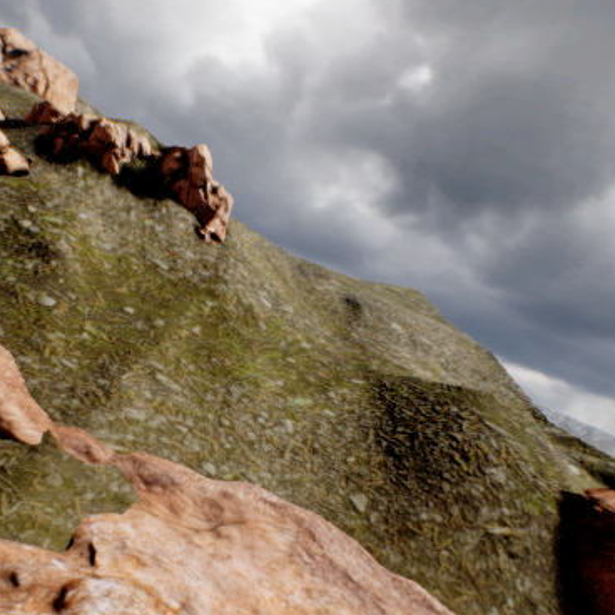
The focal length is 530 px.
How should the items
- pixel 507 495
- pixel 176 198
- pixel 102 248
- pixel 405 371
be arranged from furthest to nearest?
pixel 176 198 → pixel 405 371 → pixel 102 248 → pixel 507 495

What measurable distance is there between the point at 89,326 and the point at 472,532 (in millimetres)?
30207

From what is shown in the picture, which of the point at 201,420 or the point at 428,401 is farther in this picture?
the point at 428,401

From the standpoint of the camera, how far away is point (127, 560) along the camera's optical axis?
2061 cm

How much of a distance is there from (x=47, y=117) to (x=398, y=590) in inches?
2718

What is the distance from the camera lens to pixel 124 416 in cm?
3059

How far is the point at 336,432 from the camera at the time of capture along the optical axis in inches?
1572

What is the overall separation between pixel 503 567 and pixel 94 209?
49.1 m

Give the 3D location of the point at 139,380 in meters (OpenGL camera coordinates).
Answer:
(-11.43, -4.94, -34.64)

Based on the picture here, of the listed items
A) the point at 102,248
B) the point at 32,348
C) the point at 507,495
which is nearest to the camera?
the point at 32,348

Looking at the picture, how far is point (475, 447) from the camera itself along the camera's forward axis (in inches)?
1566

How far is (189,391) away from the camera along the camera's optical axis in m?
36.4

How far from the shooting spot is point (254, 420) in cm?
3705

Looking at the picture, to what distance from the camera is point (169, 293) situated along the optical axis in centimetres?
4872

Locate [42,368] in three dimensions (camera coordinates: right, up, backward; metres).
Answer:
(-16.94, -3.87, -32.02)

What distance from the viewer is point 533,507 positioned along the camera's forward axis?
1486 inches

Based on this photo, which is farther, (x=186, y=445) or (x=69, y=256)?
(x=69, y=256)

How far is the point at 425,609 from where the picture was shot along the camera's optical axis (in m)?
26.0

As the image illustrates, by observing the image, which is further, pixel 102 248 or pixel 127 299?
pixel 102 248

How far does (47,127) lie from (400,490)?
56.7 meters

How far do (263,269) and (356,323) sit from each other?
1416 centimetres

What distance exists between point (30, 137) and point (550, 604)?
67.8 meters

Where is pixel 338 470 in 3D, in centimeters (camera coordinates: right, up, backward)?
(200, -1125, -3602)
